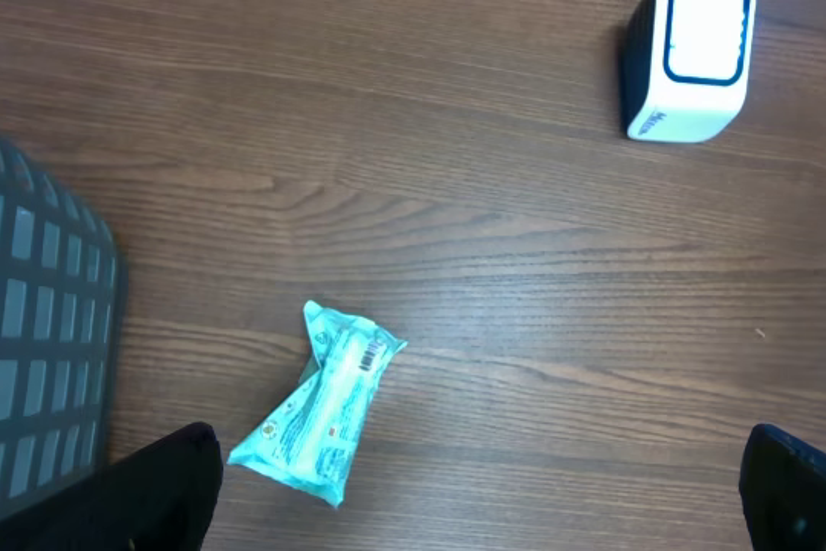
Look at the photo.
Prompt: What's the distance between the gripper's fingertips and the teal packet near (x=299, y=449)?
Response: 279 mm

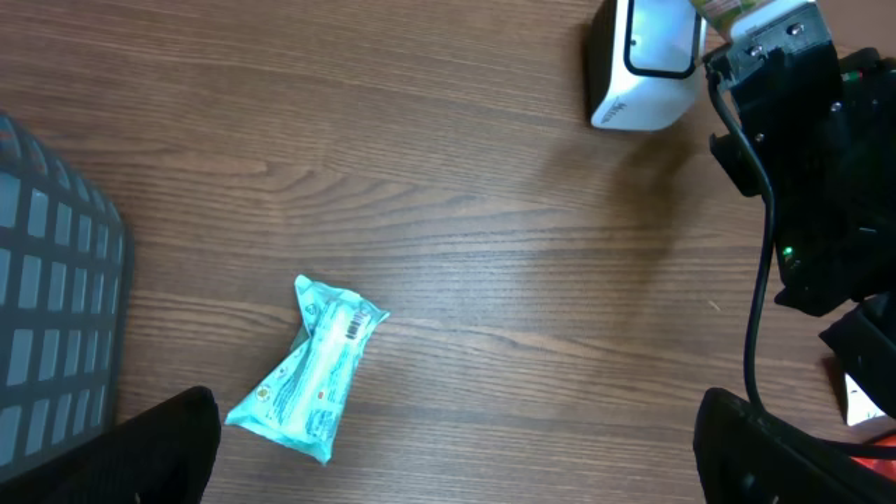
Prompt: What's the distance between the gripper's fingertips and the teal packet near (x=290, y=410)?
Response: 279 mm

